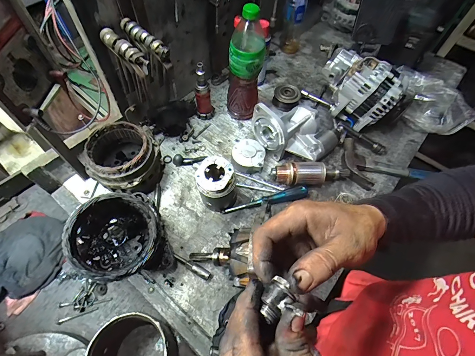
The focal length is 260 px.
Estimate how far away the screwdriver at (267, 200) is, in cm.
57.7
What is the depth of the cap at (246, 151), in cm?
62.5
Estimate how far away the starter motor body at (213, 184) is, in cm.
53.8
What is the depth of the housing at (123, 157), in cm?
54.4
